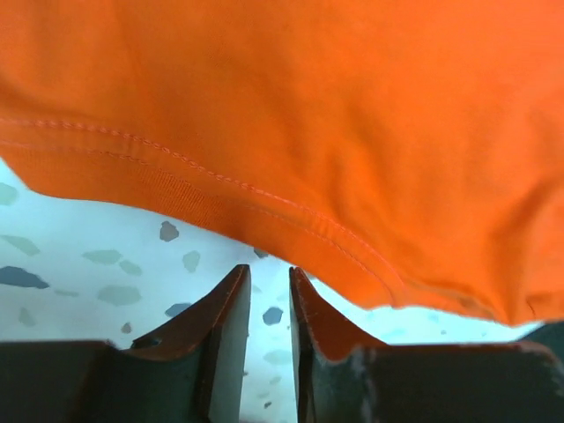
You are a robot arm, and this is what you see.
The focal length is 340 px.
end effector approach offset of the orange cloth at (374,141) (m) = 0.04
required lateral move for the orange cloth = right
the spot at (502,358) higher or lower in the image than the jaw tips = lower
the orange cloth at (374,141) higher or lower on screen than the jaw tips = higher
